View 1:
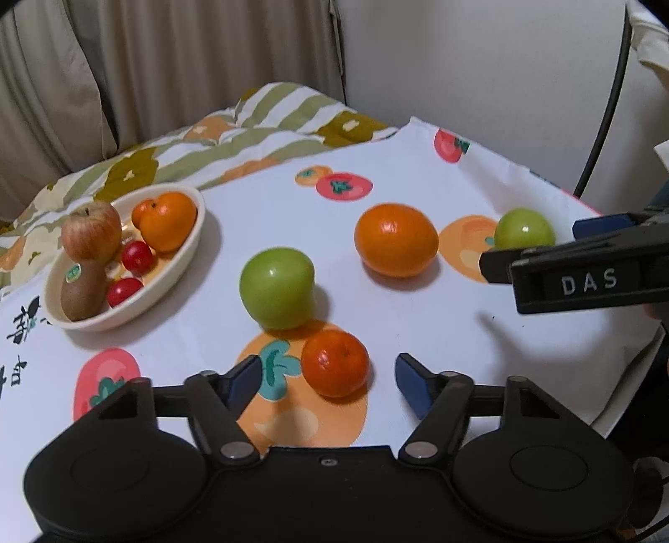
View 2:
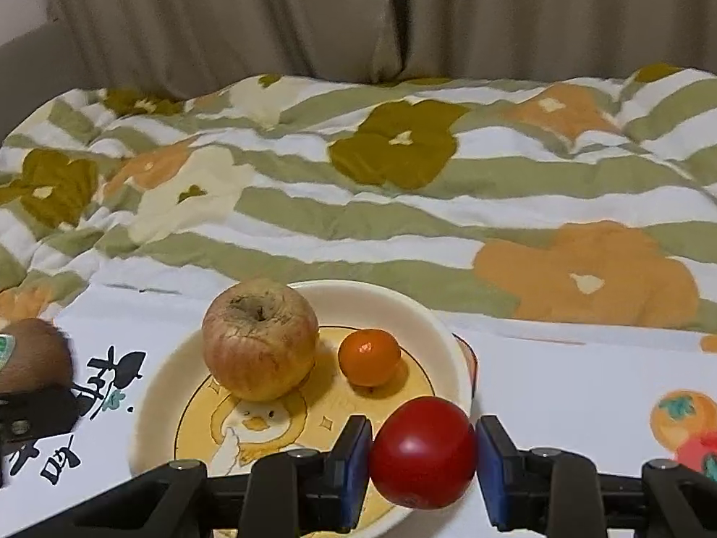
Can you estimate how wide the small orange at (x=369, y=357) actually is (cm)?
Approximately 3.7 cm
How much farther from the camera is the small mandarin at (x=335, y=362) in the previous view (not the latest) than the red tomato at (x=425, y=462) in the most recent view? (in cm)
3.6 cm
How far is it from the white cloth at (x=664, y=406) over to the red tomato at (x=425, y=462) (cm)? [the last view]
Approximately 22.1 cm
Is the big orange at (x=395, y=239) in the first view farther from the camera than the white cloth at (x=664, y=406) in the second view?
No
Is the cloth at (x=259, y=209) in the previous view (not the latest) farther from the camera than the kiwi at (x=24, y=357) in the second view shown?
Yes
